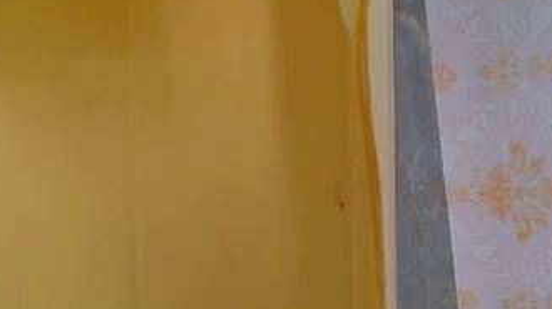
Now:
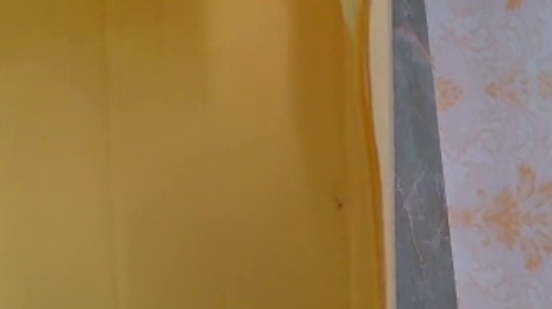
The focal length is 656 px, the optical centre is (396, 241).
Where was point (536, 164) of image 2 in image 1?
[526, 141]
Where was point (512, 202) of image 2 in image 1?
[505, 178]
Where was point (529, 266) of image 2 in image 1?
[521, 237]
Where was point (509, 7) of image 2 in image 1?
out of view
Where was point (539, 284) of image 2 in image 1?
[530, 255]
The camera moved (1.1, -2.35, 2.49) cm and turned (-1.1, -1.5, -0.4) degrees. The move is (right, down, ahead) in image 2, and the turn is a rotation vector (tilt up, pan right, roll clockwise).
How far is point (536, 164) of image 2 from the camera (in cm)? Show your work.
Match in image 1: (526, 141)
Lens distortion: small
Corrected for the turn = (526, 141) rotated by (1.1, 1.5, 0.4) degrees = (545, 128)
Parallax in y = 128 − 164 = -36 px
Pixels from centre = 128 − 241 = -113 px
Depth = (focal length × move down − pixels from centre × move ahead) ÷ parallax = (656 × (-2.35) − (-113) × 2.49) ÷ (-36) = (-1541.6 − (-281.37)) ÷ (-36) = -1260.23 ÷ (-36) = 35.0 cm
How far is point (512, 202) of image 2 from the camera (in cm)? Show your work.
Match in image 1: (505, 178)
Lens distortion: small
Corrected for the turn = (505, 178) rotated by (1.1, 1.5, 0.4) degrees = (523, 166)
Parallax in y = 166 − 202 = -36 px
Pixels from centre = 166 − 241 = -75 px
Depth = (focal length × move down − pixels from centre × move ahead) ÷ parallax = (656 × (-2.35) − (-75) × 2.49) ÷ (-36) = (-1541.6 − (-186.75)) ÷ (-36) = -1354.85 ÷ (-36) = 37.6 cm
